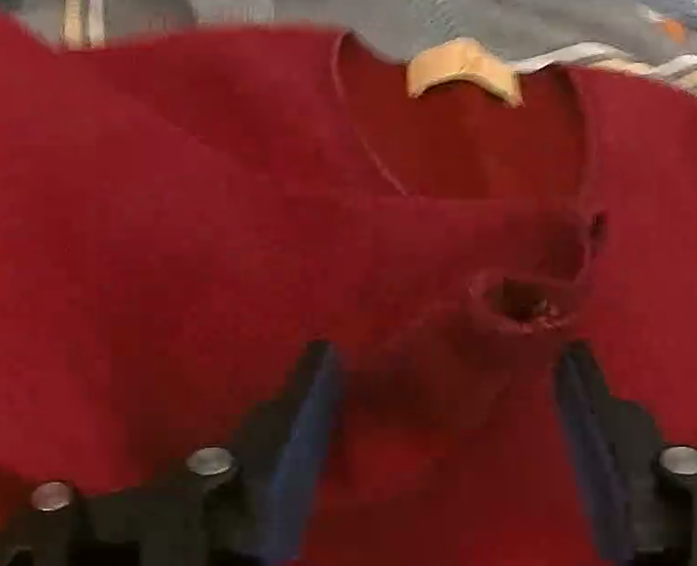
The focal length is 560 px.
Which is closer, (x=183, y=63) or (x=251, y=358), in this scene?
(x=251, y=358)

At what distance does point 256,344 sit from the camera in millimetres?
144

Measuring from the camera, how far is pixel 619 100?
206 mm

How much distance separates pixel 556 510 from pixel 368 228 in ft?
0.298

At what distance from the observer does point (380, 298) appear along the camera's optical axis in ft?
0.494

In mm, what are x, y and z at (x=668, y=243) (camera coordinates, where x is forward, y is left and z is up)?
(169, -108, 12)

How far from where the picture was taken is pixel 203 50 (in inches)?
7.40

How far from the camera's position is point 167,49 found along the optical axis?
0.187 m

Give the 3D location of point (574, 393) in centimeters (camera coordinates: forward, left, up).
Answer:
(9.6, -4.0, -2.1)

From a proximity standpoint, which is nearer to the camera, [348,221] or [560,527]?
[560,527]

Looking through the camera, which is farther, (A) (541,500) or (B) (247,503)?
(A) (541,500)

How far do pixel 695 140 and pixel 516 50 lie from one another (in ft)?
0.291

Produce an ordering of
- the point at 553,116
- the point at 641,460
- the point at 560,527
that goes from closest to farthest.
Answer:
the point at 641,460 < the point at 560,527 < the point at 553,116

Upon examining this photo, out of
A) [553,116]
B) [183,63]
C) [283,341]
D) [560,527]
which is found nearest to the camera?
[560,527]

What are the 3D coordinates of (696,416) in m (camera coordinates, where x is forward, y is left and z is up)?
(0.135, -0.096, -0.041)

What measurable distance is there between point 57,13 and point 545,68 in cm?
21.9

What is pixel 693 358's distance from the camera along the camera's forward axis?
14.5 cm

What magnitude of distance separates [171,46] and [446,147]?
10.8 cm

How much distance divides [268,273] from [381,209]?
3.7 centimetres

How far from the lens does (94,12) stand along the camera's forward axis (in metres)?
0.207

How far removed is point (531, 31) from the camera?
231 mm

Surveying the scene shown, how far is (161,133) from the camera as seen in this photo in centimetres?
16.9

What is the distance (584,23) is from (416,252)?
17.7cm
